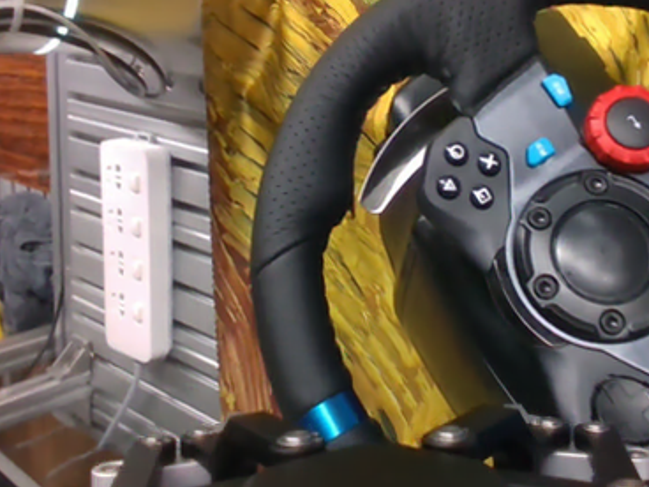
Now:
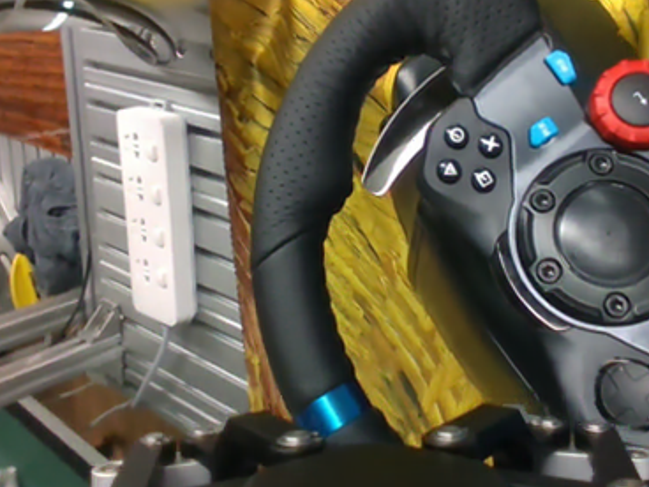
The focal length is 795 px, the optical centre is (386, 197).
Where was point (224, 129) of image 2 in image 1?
[211, 160]
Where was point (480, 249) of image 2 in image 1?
[477, 265]
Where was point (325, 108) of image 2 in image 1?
[328, 121]
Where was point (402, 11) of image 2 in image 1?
[406, 31]
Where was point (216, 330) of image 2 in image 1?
[190, 368]
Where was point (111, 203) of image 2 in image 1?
[88, 237]
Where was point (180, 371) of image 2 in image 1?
[151, 411]
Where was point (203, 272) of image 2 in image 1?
[180, 308]
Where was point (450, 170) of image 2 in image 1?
[450, 186]
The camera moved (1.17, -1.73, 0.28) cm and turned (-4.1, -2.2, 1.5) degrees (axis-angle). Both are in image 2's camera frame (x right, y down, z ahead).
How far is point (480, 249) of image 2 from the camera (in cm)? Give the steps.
Match in image 1: (477, 265)
Lens distortion: small
With the camera's turn undone = (477, 265) rotated by (4.1, 2.2, -1.5) degrees = (509, 205)
Disparity in y = 205 − 249 = -44 px
Pixels from centre = 205 − 197 = 8 px
Depth = (focal length × move down − pixels from centre × move ahead) ÷ disparity = (795 × (-1.73) − 8 × 0.28) ÷ (-44) = (-1375.35 − 2.24) ÷ (-44) = -1377.59 ÷ (-44) = 31.3 cm
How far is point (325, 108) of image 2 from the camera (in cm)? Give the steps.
Match in image 1: (328, 121)
Lens distortion: small
With the camera's turn undone = (328, 121) rotated by (4.1, 2.2, -1.5) degrees = (355, 64)
Disparity in y = 64 − 108 = -44 px
Pixels from centre = 64 − 197 = -133 px
Depth = (focal length × move down − pixels from centre × move ahead) ÷ disparity = (795 × (-1.73) − (-133) × 0.28) ÷ (-44) = (-1375.35 − (-37.24)) ÷ (-44) = -1338.11 ÷ (-44) = 30.4 cm
